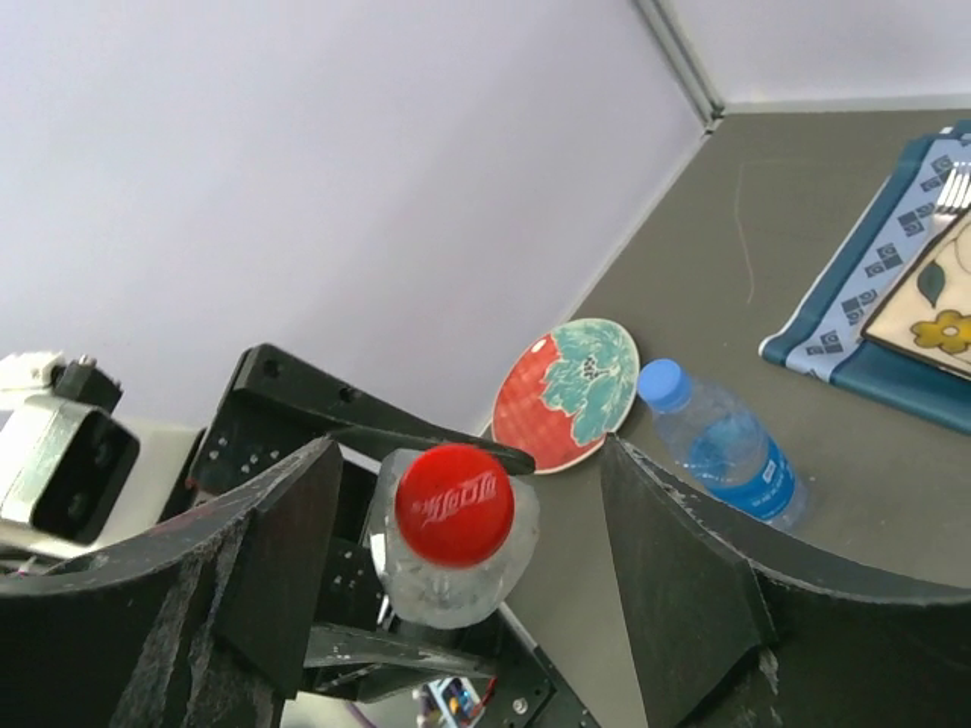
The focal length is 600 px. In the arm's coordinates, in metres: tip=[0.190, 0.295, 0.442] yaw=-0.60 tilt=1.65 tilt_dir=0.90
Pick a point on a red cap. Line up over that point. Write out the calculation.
Red cap: pixel (452, 499)
Spot straight below the gripper: (488, 463)
Offset right in the picture ≈ -0.009 m
Offset up in the picture ≈ -0.010 m
Picture right, in the arm's axes = (cos(yaw), sin(yaw)) = (cos(-0.60), sin(-0.60)) = (0.825, -0.565)
Picture up, in the arm's axes = (-sin(yaw), cos(yaw)) = (0.565, 0.825)
Move = offset right × picture right + offset up × picture up = -0.009 × (0.825, -0.565) + (-0.010) × (0.565, 0.825) = (-0.013, -0.003) m
New position = tip + move = (0.190, 0.295) + (-0.013, -0.003) = (0.177, 0.292) m
Distance to move = √((-0.013)² + (-0.003)²) = 0.013 m
Lined up already (within 0.02 m)? 0.013 < 0.02, so yes
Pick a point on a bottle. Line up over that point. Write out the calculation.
Bottle: pixel (713, 436)
Spot straight below the gripper: (488, 463)
Offset right in the picture ≈ 0.002 m
Offset up in the picture ≈ 0.169 m
Picture right, in the arm's axes = (cos(yaw), sin(yaw)) = (cos(-0.60), sin(-0.60)) = (0.825, -0.565)
Picture up, in the arm's axes = (-sin(yaw), cos(yaw)) = (0.565, 0.825)
Move = offset right × picture right + offset up × picture up = 0.002 × (0.825, -0.565) + 0.169 × (0.565, 0.825) = (0.097, 0.138) m
New position = tip + move = (0.190, 0.295) + (0.097, 0.138) = (0.287, 0.433) m
Distance to move = √(0.097² + 0.138²) = 0.169 m
Lined up already (within 0.02 m)? 0.169 ≥ 0.02, so no
